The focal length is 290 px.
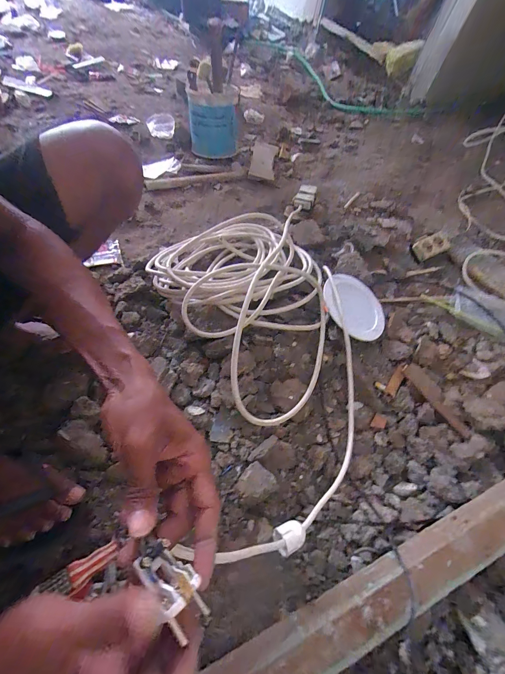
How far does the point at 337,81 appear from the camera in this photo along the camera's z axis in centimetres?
166.6

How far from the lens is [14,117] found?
1.023 meters

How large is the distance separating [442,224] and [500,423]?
65.1cm

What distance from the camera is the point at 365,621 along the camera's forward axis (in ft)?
1.227

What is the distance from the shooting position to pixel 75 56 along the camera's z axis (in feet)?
4.292

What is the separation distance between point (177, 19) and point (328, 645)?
9.086ft

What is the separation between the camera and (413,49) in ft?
4.192

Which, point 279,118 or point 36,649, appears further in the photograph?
point 279,118

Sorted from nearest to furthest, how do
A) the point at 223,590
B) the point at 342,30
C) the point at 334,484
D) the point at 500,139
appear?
the point at 223,590 < the point at 334,484 < the point at 500,139 < the point at 342,30

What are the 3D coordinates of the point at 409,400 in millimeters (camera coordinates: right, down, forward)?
(339, 138, 617)

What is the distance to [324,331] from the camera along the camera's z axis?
25.78 inches

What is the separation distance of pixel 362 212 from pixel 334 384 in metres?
0.683

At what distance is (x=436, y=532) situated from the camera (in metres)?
0.437

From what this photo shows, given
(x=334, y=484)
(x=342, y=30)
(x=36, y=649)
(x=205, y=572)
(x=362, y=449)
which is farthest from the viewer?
(x=342, y=30)

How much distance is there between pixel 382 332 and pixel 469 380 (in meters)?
0.230

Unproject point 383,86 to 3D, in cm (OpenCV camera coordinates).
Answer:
(65.2, -124.7, 142.2)

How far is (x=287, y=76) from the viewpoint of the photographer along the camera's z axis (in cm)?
162.5

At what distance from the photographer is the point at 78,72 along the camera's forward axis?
4.130 ft

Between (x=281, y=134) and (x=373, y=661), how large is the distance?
1.535 meters

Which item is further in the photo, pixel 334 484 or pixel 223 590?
pixel 334 484

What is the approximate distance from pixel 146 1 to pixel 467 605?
116.99 inches

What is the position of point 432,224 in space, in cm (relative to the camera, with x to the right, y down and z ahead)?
(58.6, -36.5, 92.8)

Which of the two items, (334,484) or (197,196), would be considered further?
(197,196)
